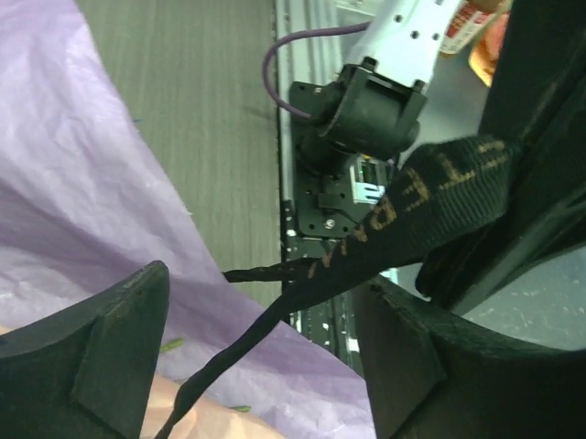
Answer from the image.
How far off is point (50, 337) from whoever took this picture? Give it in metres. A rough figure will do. About 0.07 m.
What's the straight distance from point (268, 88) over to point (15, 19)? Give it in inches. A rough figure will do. About 9 in.
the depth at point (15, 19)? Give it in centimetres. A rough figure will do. About 28 cm.
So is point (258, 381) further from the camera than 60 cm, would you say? No.
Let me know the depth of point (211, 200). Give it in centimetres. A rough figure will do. About 40 cm.
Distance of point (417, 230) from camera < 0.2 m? Yes.
